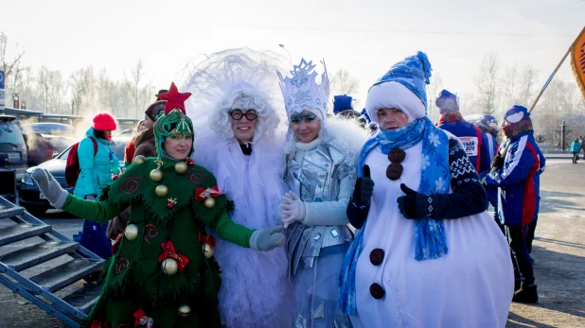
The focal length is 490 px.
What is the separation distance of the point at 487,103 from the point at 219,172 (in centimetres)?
5221

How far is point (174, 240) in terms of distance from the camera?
283 cm

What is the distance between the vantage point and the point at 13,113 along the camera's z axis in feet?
74.3

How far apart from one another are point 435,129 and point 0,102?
11.9 m

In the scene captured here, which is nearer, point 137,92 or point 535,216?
point 535,216

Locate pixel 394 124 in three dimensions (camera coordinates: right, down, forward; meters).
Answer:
(0.53, -0.21, 2.56)

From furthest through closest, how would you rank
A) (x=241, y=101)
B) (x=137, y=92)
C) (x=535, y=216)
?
(x=137, y=92), (x=535, y=216), (x=241, y=101)

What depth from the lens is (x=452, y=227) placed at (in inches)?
94.8

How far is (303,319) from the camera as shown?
279 centimetres

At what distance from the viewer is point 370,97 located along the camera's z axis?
2.59m

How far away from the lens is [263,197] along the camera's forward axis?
10.1 feet

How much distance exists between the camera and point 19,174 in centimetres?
945

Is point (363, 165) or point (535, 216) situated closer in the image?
point (363, 165)

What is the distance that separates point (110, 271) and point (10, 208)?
7.63 feet

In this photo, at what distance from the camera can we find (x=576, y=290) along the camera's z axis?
16.7ft

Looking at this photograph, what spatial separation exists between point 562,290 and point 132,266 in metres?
4.47

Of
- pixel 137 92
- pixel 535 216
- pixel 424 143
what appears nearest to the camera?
pixel 424 143

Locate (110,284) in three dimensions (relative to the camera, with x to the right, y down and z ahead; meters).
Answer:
(-1.03, 0.68, 2.77)

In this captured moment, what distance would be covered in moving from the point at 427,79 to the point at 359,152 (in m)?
0.60

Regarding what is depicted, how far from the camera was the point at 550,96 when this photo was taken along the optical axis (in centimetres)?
7125

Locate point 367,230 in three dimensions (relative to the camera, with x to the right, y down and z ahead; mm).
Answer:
(399, 351, 2600)

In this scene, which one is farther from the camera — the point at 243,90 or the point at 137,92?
the point at 137,92

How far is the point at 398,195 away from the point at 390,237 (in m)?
0.22
